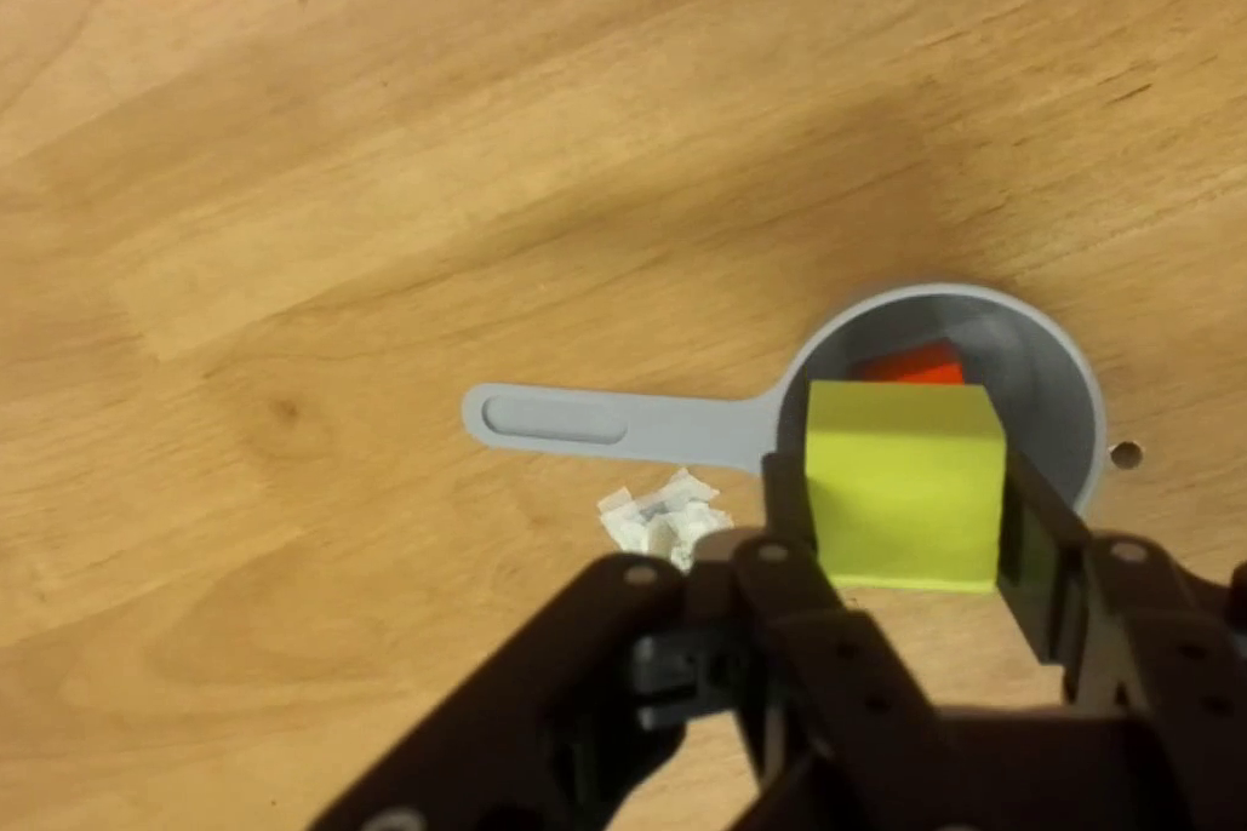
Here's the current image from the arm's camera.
Q: Edge to edge, how wide is the yellow-green block?
A: Roughly 3.3 centimeters.
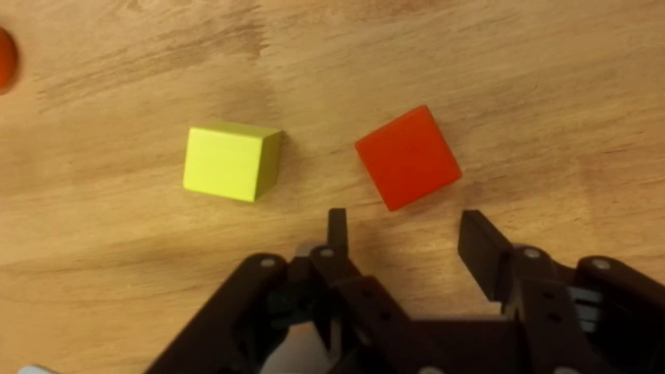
Q: Edge to edge, how wide is the red block?
A: Roughly 3.2 centimeters.
